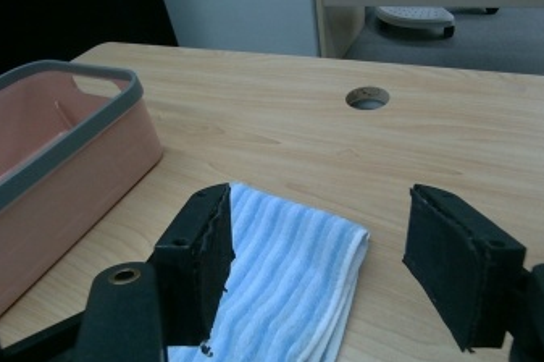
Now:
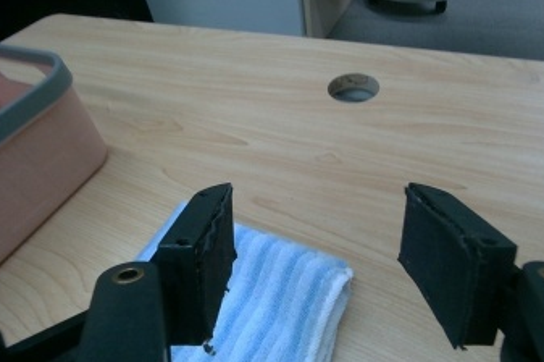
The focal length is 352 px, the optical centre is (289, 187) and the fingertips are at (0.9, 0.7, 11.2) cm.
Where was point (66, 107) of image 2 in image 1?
[139, 112]
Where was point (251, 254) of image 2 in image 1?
[287, 222]
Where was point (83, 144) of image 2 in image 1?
[147, 142]
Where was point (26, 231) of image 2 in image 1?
[103, 210]
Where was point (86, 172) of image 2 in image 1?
[148, 165]
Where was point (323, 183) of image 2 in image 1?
[344, 172]
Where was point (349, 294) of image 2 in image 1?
[366, 248]
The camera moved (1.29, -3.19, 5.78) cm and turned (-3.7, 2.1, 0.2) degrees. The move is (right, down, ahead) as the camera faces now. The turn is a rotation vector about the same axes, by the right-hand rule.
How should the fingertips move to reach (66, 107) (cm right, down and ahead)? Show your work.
Match in image 1: (139, 112)
Lens distortion: small
With the camera's turn undone = (139, 112) rotated by (3.7, -2.1, -0.2) degrees = (121, 87)
Disparity in x = 121 − 66 = 55 px
Pixels from centre = 121 − 289 = -168 px
Depth = (focal length × move right − pixels from centre × move ahead) / disparity = (352 × 1.29 − (-168) × 5.78) / 55 = (454.08 − (-971.04)) / 55 = 1425.12 / 55 = 25.9 cm
Right of the camera ≈ -16.6 cm
Down from the camera ≈ -5.9 cm
From the fingertips = (right, down, depth) − fingertips = (-16.6, -5.9, 25.9) − (0.9, 0.7, 11.2) = (-17.5, -6.6, 14.7) cm
Between the fingers? no
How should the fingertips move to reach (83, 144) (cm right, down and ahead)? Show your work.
Match in image 1: (147, 142)
Lens distortion: small
With the camera's turn undone = (147, 142) rotated by (3.7, -2.1, -0.2) degrees = (130, 118)
Disparity in x = 130 − 83 = 47 px
Pixels from centre = 130 − 289 = -159 px
Depth = (focal length × move right − pixels from centre × move ahead) / disparity = (352 × 1.29 − (-159) × 5.78) / 47 = (454.08 − (-919.02)) / 47 = 1373.1 / 47 = 29.2 cm
Right of the camera ≈ -17.3 cm
Down from the camera ≈ -3.5 cm
From the fingertips = (right, down, depth) − fingertips = (-17.3, -3.5, 29.2) − (0.9, 0.7, 11.2) = (-18.2, -4.2, 18.0) cm
Between the fingers? no
